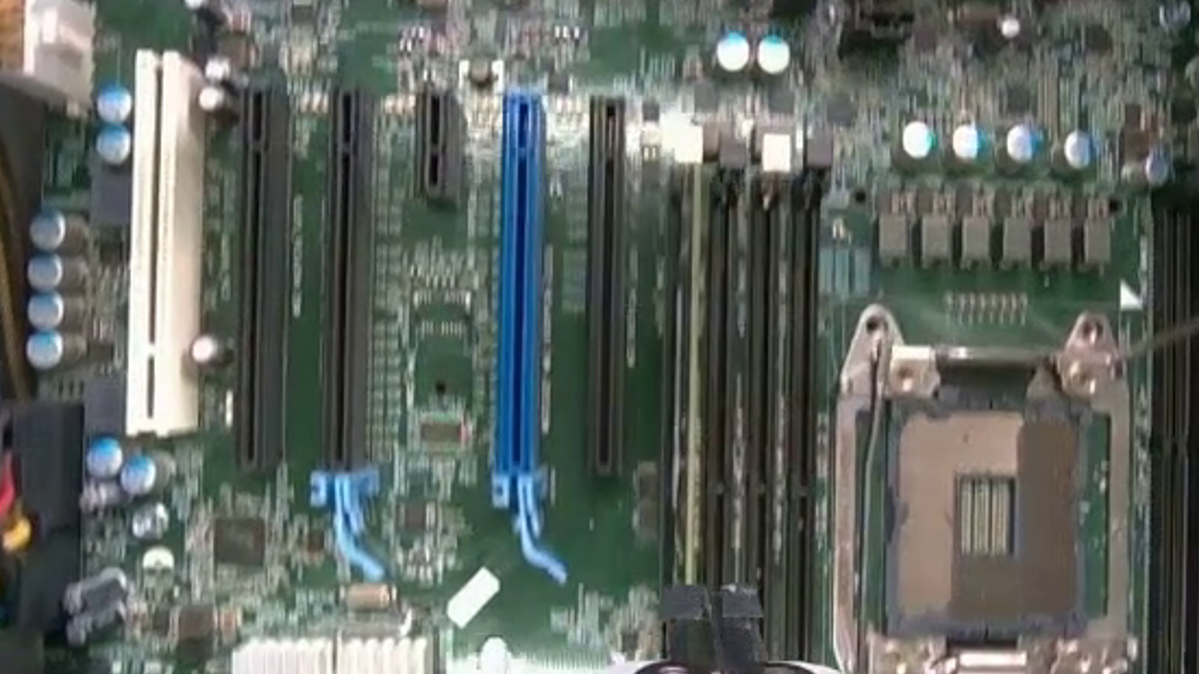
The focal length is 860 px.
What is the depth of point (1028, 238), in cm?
21.0
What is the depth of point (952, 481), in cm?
21.3
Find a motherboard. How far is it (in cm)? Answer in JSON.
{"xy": [499, 285], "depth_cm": 20.5}
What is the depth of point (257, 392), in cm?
19.8
